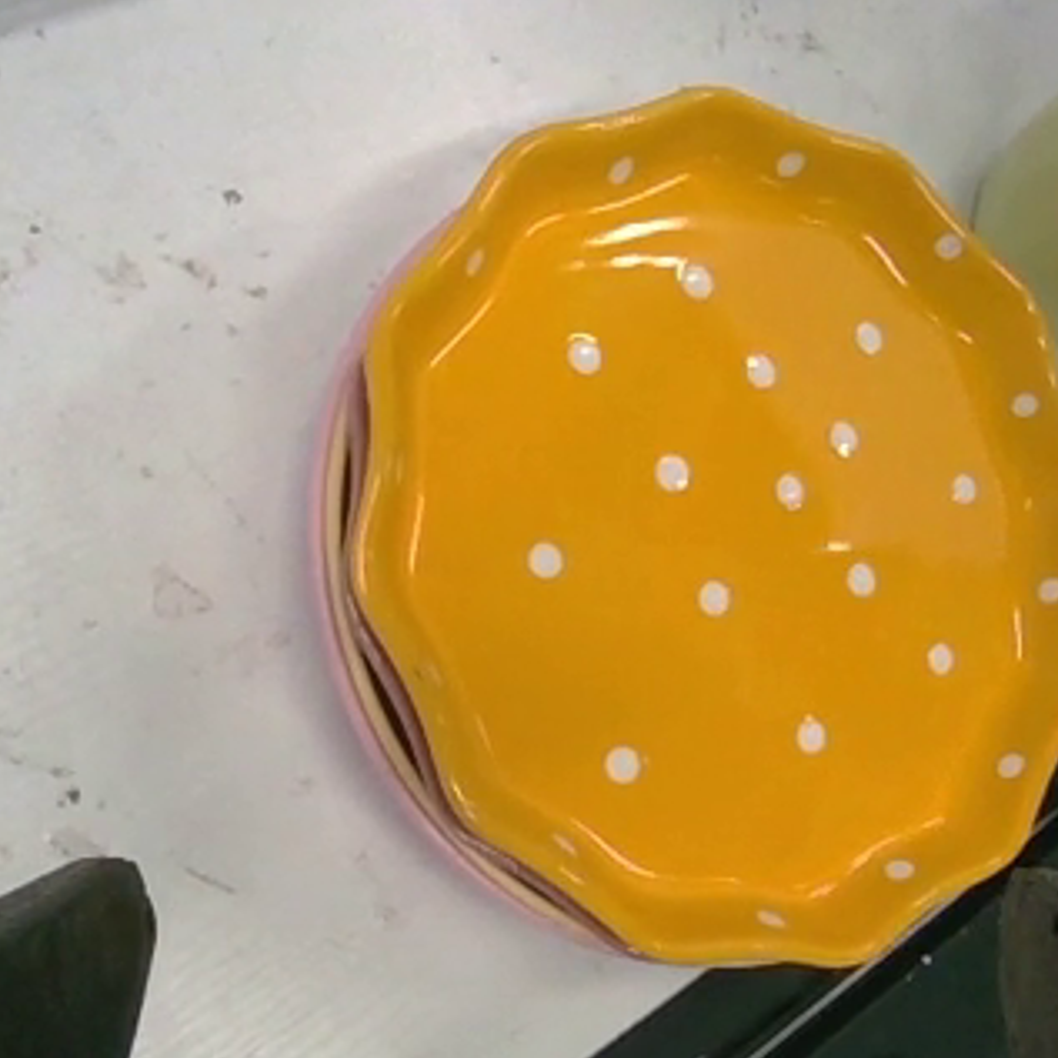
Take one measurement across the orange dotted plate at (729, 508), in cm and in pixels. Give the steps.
True size ≈ 19.3 cm
Opposite edges: (707, 959), (745, 99)
Size in the image = √((745 - 707)² + (959 - 99)²) = 861 px
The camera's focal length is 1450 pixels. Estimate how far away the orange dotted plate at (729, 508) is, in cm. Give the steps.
Distance from the camera = focal length × true size / size in the image = 1450 × 19.3 / 861 = 32.5 cm
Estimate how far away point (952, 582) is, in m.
0.362
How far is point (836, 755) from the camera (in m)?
0.344
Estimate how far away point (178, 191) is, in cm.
32.9
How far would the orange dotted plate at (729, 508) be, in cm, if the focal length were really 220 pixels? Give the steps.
Distance from the camera = focal length × true size / size in the image = 220 × 19.3 / 861 = 4.9 cm
